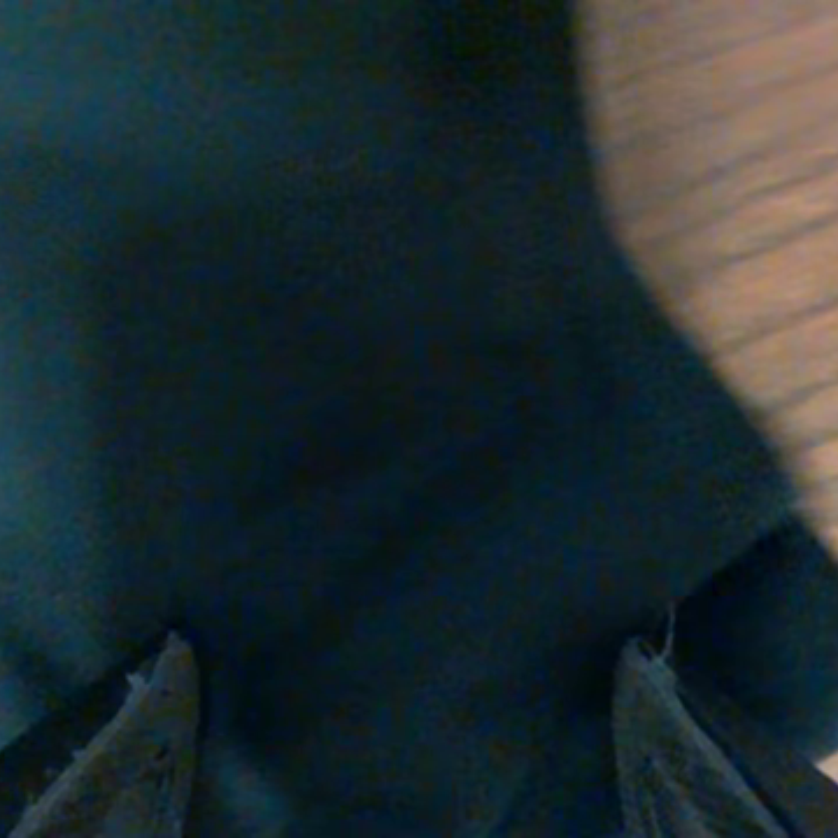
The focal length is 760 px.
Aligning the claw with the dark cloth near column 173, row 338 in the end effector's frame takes 3.1 cm to the left and 3.9 cm up.
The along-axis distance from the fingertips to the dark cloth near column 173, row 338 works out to 2.3 cm.
